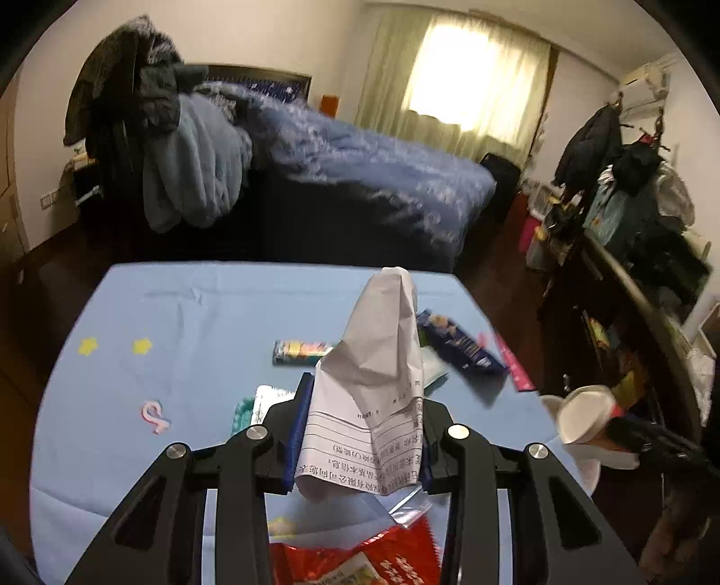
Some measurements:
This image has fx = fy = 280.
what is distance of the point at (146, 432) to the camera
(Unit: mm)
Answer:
The point at (146, 432) sits about 163 millimeters away.
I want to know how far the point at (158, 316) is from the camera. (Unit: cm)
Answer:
Around 25.7 centimeters.
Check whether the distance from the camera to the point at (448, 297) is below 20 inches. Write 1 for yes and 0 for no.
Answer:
1
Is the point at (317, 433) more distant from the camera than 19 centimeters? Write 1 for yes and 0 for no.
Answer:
0
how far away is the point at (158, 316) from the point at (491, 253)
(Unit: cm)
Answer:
Best guess: 224.1 centimeters.
